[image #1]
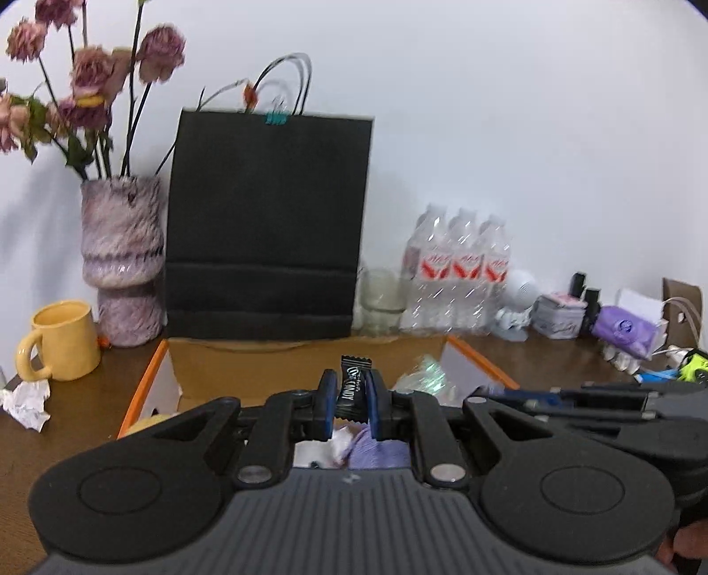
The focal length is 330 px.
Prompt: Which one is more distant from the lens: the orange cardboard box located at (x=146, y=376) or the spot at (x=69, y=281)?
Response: the spot at (x=69, y=281)

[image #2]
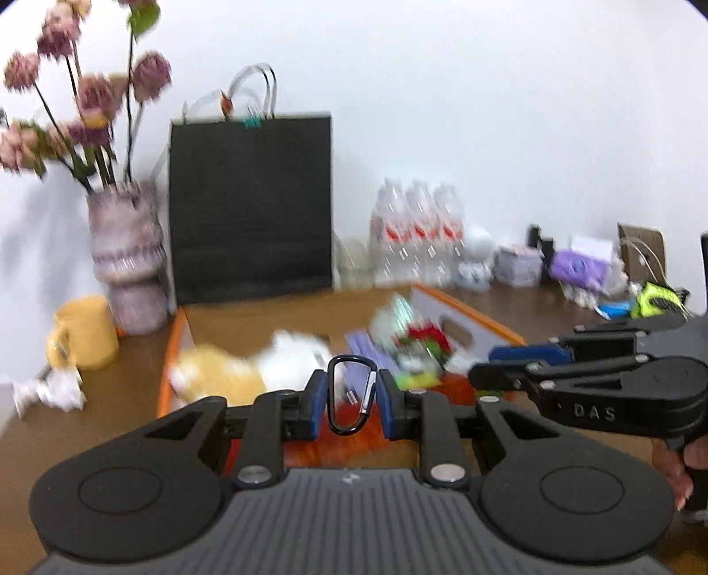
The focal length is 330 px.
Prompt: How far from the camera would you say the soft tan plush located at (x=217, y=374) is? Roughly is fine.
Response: 21 centimeters

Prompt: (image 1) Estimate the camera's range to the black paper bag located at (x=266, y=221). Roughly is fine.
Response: 39 centimeters

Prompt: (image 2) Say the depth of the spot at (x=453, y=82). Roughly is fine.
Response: 59 centimeters

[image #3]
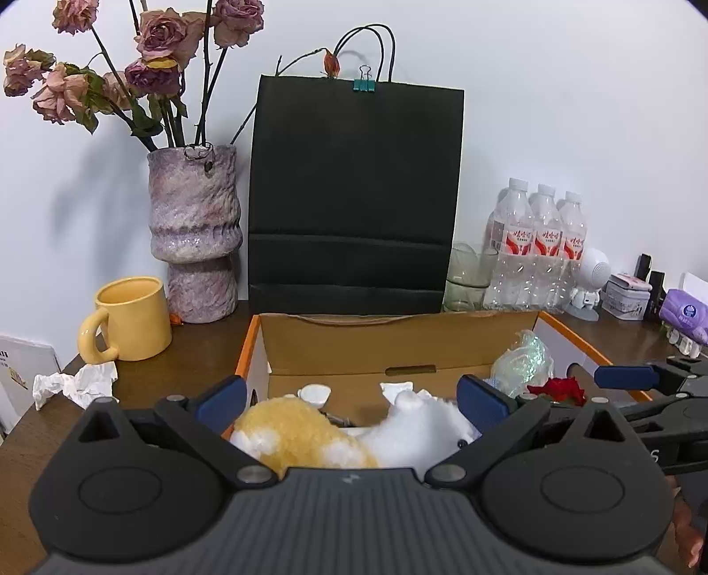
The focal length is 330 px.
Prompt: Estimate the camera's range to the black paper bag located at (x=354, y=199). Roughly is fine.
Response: 38 centimeters

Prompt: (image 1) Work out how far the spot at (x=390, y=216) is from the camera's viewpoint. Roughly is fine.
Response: 54 centimeters

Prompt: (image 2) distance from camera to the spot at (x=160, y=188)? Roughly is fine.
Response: 48 centimeters

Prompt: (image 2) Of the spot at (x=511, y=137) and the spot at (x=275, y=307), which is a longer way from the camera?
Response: the spot at (x=511, y=137)

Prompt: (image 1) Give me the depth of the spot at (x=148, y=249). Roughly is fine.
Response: 38 centimeters

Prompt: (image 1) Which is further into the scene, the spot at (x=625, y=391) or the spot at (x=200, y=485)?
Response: the spot at (x=625, y=391)

